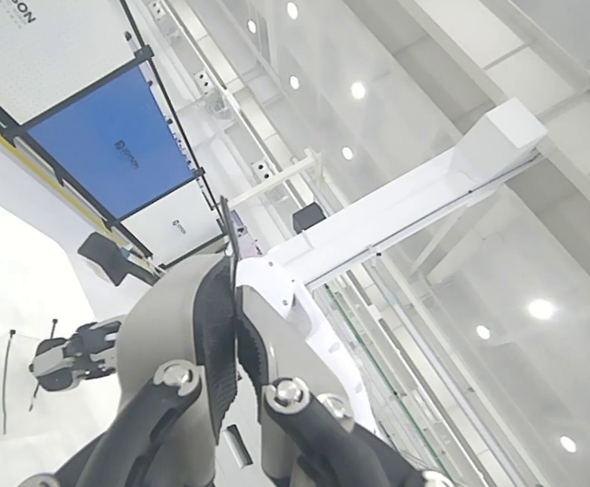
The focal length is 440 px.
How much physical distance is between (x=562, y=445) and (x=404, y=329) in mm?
1959

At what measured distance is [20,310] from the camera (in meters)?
0.489

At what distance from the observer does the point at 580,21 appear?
9.771ft

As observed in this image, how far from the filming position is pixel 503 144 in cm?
291.3

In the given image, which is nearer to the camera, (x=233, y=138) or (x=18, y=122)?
(x=18, y=122)

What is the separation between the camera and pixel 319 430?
80 mm

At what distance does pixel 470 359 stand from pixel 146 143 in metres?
4.236

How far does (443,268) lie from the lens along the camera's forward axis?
4.805 m

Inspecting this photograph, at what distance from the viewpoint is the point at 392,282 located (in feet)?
17.949

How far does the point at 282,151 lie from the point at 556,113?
326.6 centimetres

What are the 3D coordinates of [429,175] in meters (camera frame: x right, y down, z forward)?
(0.984, -0.495, 3.321)

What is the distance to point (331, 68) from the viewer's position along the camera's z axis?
4.748 metres

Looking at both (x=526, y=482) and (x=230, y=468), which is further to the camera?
(x=526, y=482)

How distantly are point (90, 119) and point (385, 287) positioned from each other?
13.217 ft

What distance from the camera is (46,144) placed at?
2456 millimetres

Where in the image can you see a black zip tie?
(228, 233)

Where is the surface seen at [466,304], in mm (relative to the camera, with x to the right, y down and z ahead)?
(1843, 682, 4749)

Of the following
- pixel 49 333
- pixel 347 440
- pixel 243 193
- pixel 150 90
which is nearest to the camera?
pixel 347 440
